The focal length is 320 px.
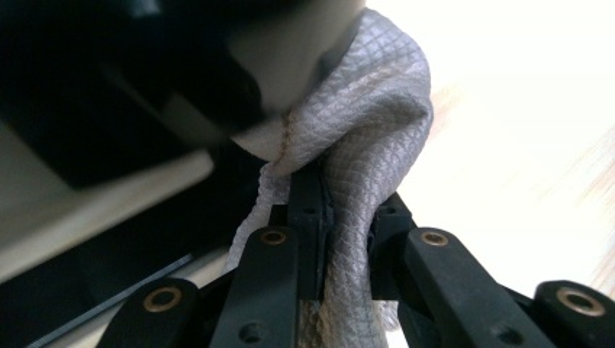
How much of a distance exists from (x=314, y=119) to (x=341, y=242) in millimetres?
34

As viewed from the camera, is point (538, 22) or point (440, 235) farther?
point (538, 22)

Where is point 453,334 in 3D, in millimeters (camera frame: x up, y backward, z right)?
(-26, -50, 24)

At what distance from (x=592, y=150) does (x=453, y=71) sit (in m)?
0.077

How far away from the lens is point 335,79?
0.279 ft

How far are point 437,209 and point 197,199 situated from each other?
10.2cm

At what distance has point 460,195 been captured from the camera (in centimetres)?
13.8

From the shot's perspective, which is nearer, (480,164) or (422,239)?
(422,239)

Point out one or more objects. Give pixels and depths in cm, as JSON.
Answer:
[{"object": "grey quilted cloth", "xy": [370, 109], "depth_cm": 8.5}]

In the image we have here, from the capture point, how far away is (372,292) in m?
0.082

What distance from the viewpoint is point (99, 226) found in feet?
0.398

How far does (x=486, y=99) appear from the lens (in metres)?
0.166

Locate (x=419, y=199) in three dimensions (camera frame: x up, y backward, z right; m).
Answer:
(-0.011, -0.136, 0.050)

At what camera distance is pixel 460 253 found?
0.067m

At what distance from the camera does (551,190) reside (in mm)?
141

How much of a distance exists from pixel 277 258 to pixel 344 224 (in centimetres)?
2.4

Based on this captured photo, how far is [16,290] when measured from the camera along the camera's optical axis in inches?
4.38

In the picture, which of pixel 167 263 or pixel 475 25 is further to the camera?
pixel 475 25
